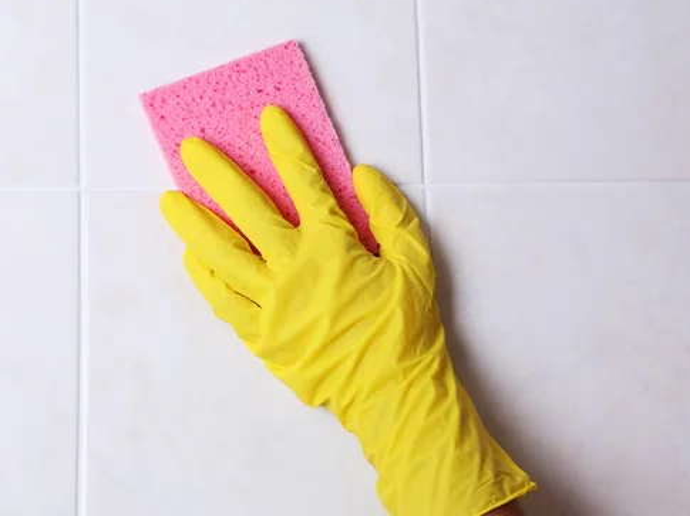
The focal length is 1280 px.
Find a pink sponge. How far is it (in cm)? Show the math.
Position in the image: (239, 127)
Opposite edges: (145, 93), (350, 169)
Size in pixels = √((350 − 145)² + (169 − 93)²) = 219 px
True size ≈ 13.0 cm
Distance = focal length × true size / size in pixels = 1280 × 13.0 / 219 = 76.0 cm
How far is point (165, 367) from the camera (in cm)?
74.5
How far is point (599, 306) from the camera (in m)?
0.78
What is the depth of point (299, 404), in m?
0.75
